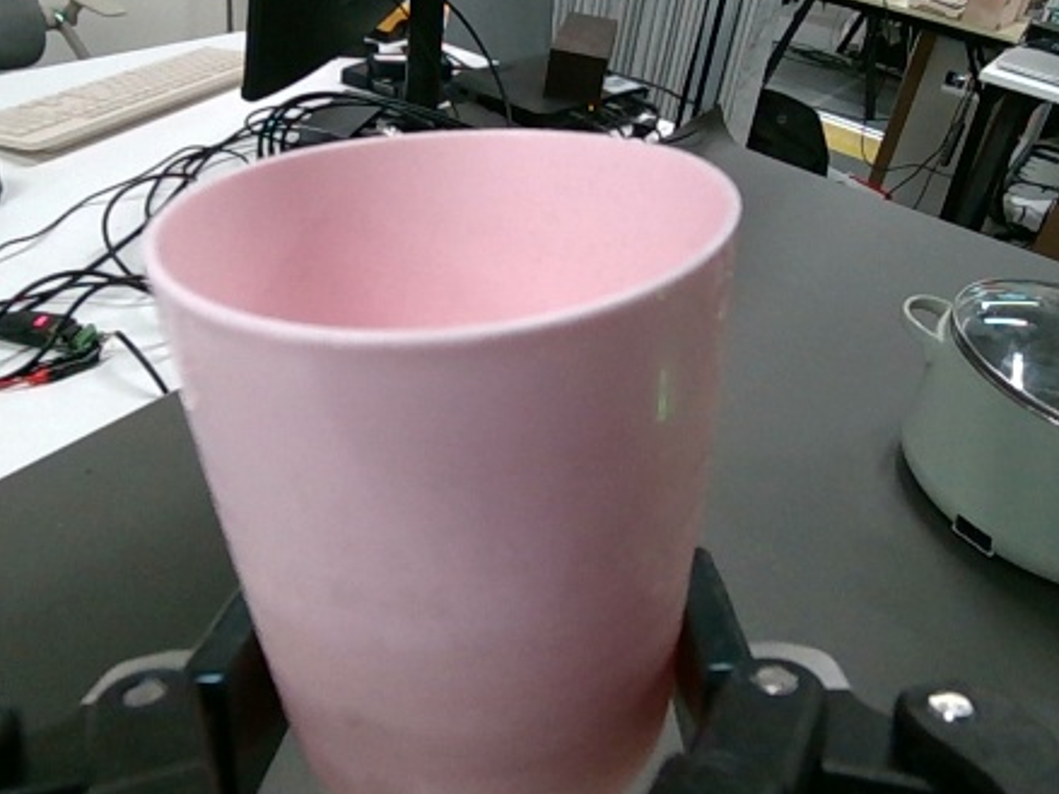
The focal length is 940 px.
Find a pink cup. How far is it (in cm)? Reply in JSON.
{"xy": [447, 334], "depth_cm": 8.0}
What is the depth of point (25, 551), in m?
0.57
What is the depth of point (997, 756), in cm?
9.8
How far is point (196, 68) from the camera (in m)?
1.28
